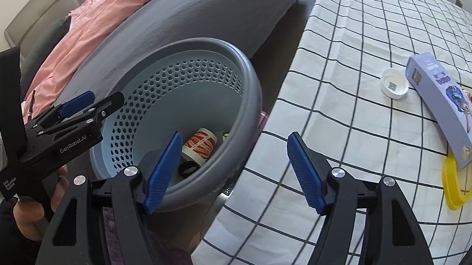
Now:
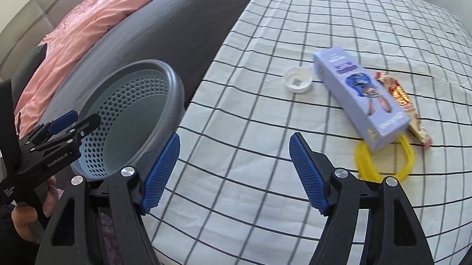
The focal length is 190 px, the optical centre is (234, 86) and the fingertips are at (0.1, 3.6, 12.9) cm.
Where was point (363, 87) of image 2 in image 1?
[460, 102]
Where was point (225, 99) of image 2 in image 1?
[324, 98]
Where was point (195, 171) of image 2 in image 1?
[289, 194]
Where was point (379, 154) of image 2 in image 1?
[461, 171]
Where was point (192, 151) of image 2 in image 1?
[286, 168]
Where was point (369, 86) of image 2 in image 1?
[463, 101]
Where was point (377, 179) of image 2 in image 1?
[459, 196]
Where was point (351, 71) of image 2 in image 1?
[447, 82]
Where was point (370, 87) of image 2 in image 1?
[463, 102]
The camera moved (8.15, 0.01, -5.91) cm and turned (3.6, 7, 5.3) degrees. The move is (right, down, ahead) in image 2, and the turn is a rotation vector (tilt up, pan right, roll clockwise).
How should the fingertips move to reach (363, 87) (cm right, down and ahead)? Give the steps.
In image 1: (460, 102)
Lens distortion: too large to triangulate
Depth ≈ 16.8 cm
Right of the camera ≈ 13.7 cm
Down from the camera ≈ 0.2 cm
From the fingertips = (right, down, depth) - fingertips = (13.7, 0.2, 16.8) - (0.1, 3.6, 12.9) = (13.6, -3.4, 3.9) cm
Between the fingers? no
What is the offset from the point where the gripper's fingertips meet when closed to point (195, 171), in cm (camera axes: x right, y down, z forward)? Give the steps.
In image 1: (289, 194)
Lens distortion: too large to triangulate
Depth ≈ 19.3 cm
Right of the camera ≈ -4.4 cm
Down from the camera ≈ 9.5 cm
From the fingertips = (right, down, depth) - fingertips = (-4.4, 9.5, 19.3) - (0.1, 3.6, 12.9) = (-4.5, 5.9, 6.4) cm
Between the fingers? no
